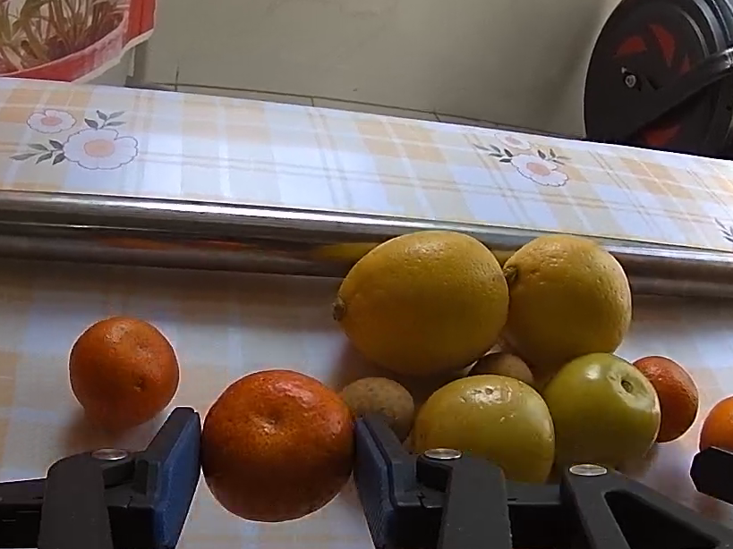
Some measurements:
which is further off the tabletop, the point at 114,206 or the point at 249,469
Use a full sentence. Of the point at 114,206 and the point at 249,469, the point at 249,469 is higher.
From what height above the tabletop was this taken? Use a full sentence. The lens's height over the tabletop is 18.8 cm.
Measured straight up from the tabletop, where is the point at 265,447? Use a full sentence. The point at 265,447 is 7.4 cm above the tabletop.
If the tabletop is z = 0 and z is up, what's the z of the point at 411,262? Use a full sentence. Relative to the tabletop, the height of the point at 411,262 is 4.7 cm.
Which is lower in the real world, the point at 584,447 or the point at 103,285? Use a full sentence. Of the point at 584,447 and the point at 103,285, the point at 103,285 is lower.
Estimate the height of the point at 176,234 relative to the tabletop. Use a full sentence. Relative to the tabletop, the height of the point at 176,234 is 2.1 cm.
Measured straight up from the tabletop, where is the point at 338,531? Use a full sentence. Relative to the tabletop, the height of the point at 338,531 is 0.0 cm.
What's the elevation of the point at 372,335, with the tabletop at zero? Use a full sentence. Relative to the tabletop, the height of the point at 372,335 is 2.4 cm.
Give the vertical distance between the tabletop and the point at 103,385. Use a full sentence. Relative to the tabletop, the height of the point at 103,385 is 1.9 cm.
